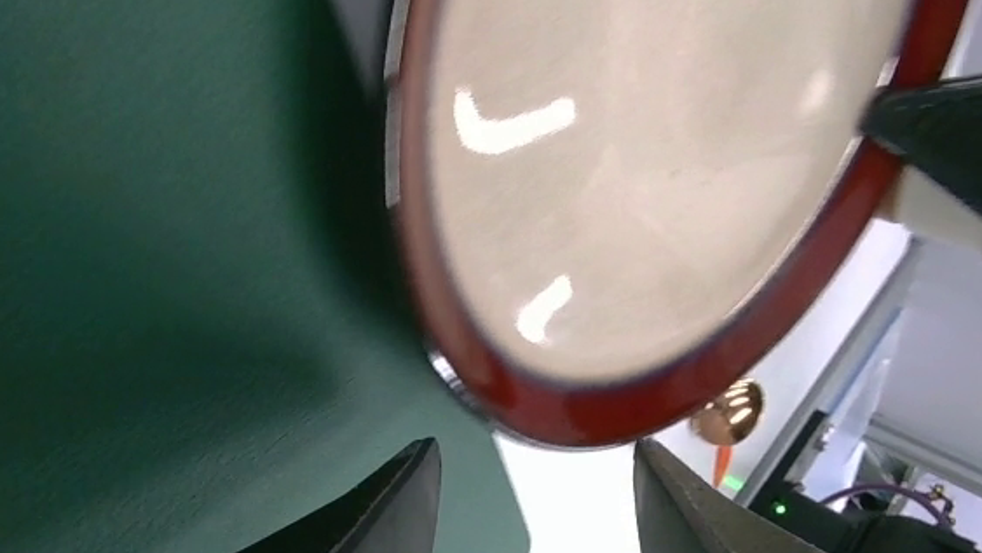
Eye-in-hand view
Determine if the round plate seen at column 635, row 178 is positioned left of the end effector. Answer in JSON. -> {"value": false}
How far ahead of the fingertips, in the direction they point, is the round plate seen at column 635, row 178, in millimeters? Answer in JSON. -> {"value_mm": 70}
